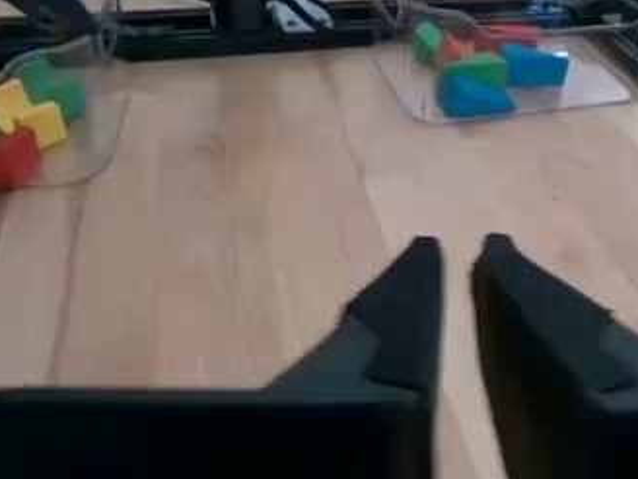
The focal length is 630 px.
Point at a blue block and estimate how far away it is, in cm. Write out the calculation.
Pixel: (537, 67)
Endpoints: (508, 66), (568, 66)
Size in the image = 568 - 508 = 60 px
Actual size ~ 5.7 cm
Distance = focal length * actual size / size in the image = 630 * 5.7 / 60 = 59.9 cm
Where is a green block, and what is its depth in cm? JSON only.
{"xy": [481, 67], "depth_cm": 55.2}
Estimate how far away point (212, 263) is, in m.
0.382
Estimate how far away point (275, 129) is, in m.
0.506
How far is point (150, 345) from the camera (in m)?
0.331
